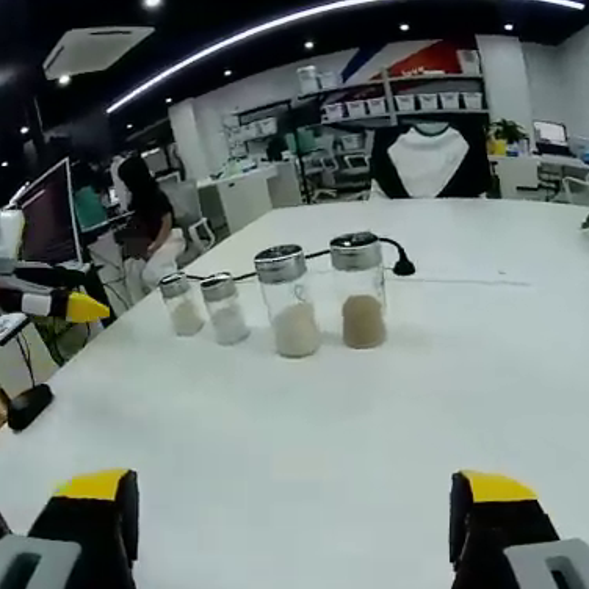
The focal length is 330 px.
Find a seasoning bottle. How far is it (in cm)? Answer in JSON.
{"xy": [282, 270], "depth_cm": 33.2}
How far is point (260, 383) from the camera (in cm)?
36.3
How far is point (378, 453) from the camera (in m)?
0.25
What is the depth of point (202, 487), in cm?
25.5
